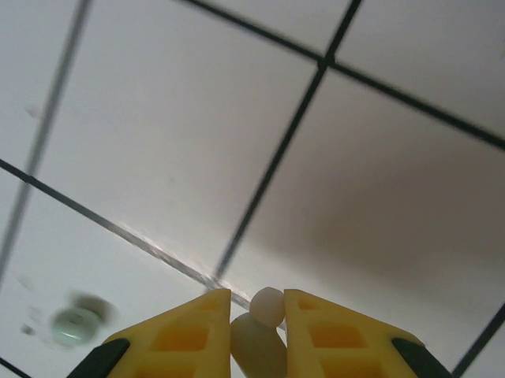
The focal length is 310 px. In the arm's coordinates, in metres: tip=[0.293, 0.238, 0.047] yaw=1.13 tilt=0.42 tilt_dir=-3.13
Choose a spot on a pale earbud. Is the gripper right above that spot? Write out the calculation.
Pale earbud: pixel (267, 304)
Where the gripper would land: (259, 307)
Gap right in the picture ≈ 0.004 m
Gap up in the picture ≈ 0.005 m
Picture right, in the arm's axes = (cos(yaw), sin(yaw)) = (cos(1.13), sin(1.13)) = (0.427, 0.904)
Picture up, in the arm's axes = (-sin(yaw), cos(yaw)) = (-0.904, 0.427)
Move = gap right × picture right + gap up × picture up = 0.004 × (0.427, 0.904) + 0.005 × (-0.904, 0.427) = (-0.003, 0.006) m
New position = tip + move = (0.293, 0.238) + (-0.003, 0.006) = (0.290, 0.244) m
Length of the move = √((-0.003)² + 0.006²) = 0.007 m
Lined up (within 0.02 m)? 0.007 < 0.02, so yes
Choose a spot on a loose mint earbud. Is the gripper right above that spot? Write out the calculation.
Loose mint earbud: pixel (75, 321)
Where the gripper would land: (259, 307)
Gap right in the picture ≈ -0.089 m
Gap up in the picture ≈ -0.025 m
Picture right, in the arm's axes = (cos(yaw), sin(yaw)) = (cos(1.13), sin(1.13)) = (0.427, 0.904)
Picture up, in the arm's axes = (-sin(yaw), cos(yaw)) = (-0.904, 0.427)
Move = gap right × picture right + gap up × picture up = -0.089 × (0.427, 0.904) + (-0.025) × (-0.904, 0.427) = (-0.015, -0.091) m
New position = tip + move = (0.293, 0.238) + (-0.015, -0.091) = (0.278, 0.147) m
Length of the move = √((-0.015)² + (-0.091)²) = 0.092 m
Lined up (within 0.02 m)? 0.092 ≥ 0.02, so no
